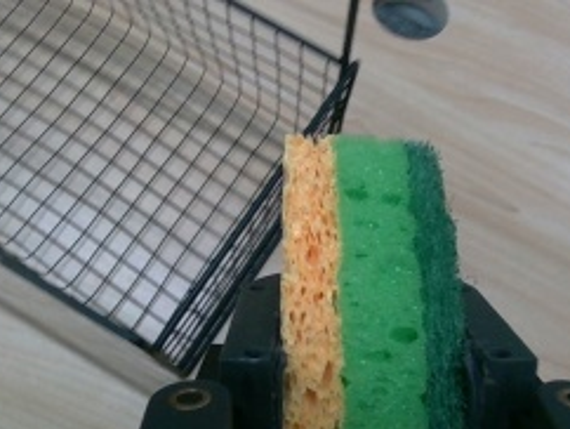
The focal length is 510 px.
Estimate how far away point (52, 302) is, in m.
0.25
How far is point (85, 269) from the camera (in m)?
0.25
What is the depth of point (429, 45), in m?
0.32
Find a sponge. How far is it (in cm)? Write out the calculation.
Pixel: (370, 272)
Edges: (286, 349), (460, 352)
Span in the image = √((460 − 286)² + (352 − 349)²) = 174 px
Real span ≈ 2.7 cm
Distance = focal length × real span ÷ span in the image = 510 × 2.7 ÷ 174 = 7.9 cm
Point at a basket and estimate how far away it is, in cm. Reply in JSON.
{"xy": [76, 130], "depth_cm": 27.6}
